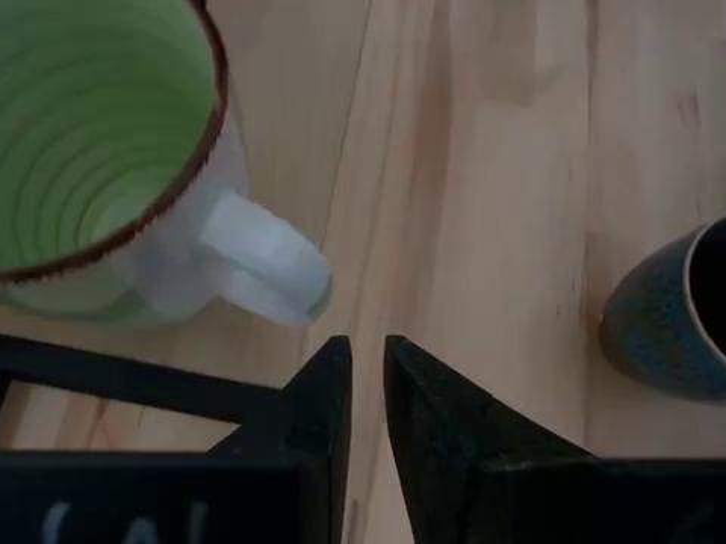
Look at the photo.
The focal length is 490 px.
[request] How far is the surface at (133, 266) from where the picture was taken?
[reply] 9.8 cm
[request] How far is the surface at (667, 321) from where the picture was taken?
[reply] 26.7 cm
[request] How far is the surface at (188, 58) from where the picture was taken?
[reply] 11.5 cm
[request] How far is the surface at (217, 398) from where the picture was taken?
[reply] 15.2 cm
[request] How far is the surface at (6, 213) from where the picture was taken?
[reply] 12.4 cm
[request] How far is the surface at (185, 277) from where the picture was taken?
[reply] 11.9 cm
